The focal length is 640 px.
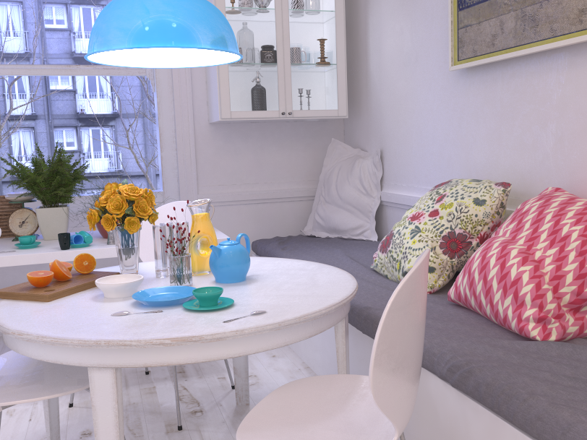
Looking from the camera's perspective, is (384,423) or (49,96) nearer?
(384,423)

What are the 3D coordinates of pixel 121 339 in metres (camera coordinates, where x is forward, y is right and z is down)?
(1.57, -0.42, 0.29)

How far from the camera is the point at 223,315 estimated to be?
1748 mm

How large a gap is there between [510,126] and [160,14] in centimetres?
147

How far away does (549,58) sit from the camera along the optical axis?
2.40 m

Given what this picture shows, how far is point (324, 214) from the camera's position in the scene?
4116mm

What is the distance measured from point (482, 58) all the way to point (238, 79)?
5.27ft

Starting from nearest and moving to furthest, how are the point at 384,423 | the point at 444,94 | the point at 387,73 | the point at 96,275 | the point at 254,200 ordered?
the point at 384,423, the point at 96,275, the point at 444,94, the point at 387,73, the point at 254,200

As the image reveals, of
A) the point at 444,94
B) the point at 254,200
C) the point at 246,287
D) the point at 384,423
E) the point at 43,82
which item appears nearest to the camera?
the point at 384,423

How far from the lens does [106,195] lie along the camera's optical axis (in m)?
2.26

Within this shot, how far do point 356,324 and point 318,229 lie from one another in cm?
186

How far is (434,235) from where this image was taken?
255cm

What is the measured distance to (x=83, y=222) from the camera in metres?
4.04

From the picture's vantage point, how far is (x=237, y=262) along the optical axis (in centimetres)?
213

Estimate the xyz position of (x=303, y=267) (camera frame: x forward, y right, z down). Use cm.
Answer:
(237, 4, 18)

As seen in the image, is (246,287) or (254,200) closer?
(246,287)

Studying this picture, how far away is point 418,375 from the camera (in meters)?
1.40

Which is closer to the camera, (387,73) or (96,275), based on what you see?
(96,275)

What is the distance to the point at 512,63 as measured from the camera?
2611mm

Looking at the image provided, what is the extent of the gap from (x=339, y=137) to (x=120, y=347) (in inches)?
123

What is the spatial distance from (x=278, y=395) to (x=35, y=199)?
8.07 ft

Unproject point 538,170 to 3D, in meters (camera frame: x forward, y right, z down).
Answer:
(2.50, 0.97, -0.19)

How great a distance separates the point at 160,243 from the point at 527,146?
4.90ft
